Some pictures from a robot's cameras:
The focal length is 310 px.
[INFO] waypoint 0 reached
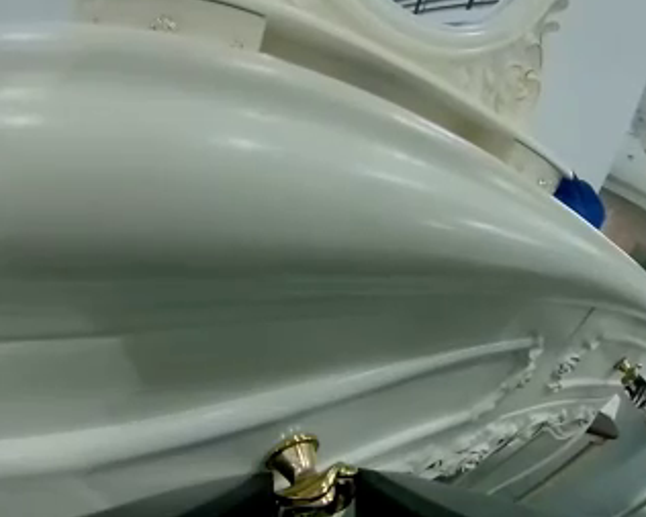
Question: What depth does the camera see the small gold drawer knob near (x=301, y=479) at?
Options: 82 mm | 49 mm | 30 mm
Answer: 82 mm

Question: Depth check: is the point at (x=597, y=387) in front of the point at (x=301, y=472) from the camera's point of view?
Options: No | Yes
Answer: No

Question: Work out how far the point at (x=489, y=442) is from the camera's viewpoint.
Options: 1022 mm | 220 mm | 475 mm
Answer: 220 mm

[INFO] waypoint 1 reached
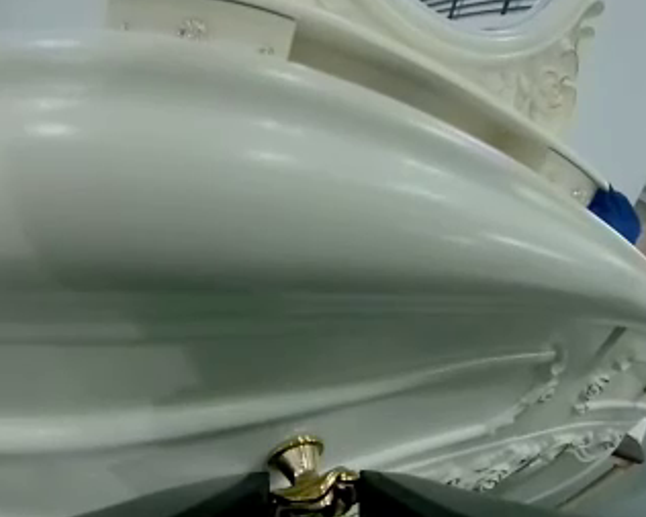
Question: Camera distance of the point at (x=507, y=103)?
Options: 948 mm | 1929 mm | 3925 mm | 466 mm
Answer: 466 mm

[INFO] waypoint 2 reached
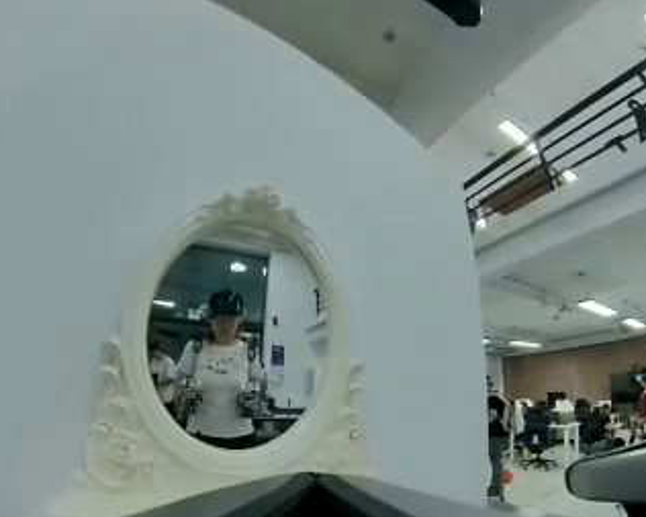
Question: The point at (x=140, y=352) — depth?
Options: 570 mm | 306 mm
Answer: 570 mm

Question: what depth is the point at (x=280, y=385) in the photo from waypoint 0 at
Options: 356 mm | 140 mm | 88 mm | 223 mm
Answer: 88 mm

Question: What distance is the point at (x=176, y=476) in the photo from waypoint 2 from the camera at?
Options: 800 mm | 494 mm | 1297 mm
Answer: 494 mm

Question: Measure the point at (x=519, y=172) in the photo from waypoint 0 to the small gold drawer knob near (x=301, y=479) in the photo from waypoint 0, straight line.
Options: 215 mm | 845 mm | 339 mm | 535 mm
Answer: 535 mm

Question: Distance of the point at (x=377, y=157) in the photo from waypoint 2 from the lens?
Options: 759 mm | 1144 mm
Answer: 1144 mm

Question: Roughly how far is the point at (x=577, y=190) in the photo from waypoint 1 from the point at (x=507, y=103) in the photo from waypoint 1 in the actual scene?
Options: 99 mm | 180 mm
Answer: 180 mm

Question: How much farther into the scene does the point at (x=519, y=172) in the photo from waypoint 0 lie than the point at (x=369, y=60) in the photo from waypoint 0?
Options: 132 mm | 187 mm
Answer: 132 mm

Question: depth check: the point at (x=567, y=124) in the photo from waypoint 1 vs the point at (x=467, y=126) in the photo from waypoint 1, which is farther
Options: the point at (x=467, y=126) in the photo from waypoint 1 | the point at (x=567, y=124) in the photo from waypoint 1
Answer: the point at (x=567, y=124) in the photo from waypoint 1

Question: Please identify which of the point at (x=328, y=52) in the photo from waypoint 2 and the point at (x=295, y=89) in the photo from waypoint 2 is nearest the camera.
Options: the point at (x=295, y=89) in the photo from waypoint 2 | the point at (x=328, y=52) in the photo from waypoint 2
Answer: the point at (x=295, y=89) in the photo from waypoint 2

